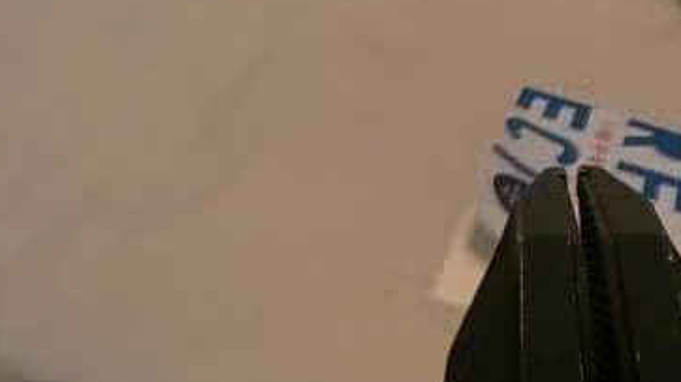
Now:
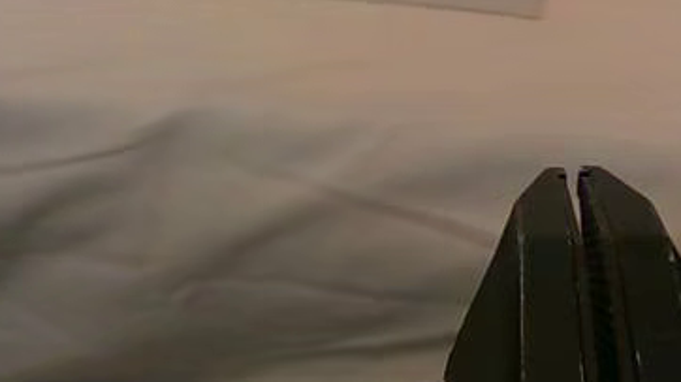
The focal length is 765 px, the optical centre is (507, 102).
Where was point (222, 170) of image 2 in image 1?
out of view
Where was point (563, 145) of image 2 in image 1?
out of view
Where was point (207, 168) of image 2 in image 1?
out of view
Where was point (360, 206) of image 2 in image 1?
out of view
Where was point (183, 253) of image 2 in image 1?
out of view
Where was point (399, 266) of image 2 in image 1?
out of view
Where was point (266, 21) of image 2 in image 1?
out of view
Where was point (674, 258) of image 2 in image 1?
on the gripper
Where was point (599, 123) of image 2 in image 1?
out of view
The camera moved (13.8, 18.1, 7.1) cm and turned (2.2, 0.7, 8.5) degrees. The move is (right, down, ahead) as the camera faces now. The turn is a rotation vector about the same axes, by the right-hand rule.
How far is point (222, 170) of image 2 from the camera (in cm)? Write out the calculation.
In image 1: out of view, so can't triangulate
Depth by eye ≈ 22.8 cm
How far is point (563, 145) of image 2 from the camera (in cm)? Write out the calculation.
In image 1: out of view, so can't triangulate
Depth by eye ≈ 21.7 cm
